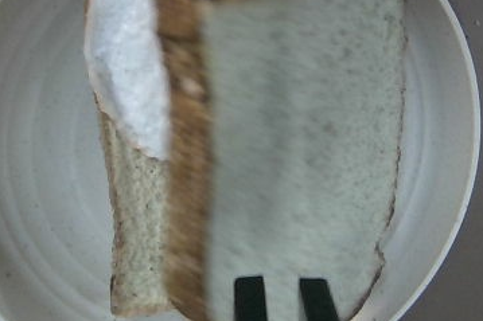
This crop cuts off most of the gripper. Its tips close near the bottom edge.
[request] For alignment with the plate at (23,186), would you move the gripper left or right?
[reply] Left
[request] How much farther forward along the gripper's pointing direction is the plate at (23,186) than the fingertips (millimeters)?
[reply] 68mm
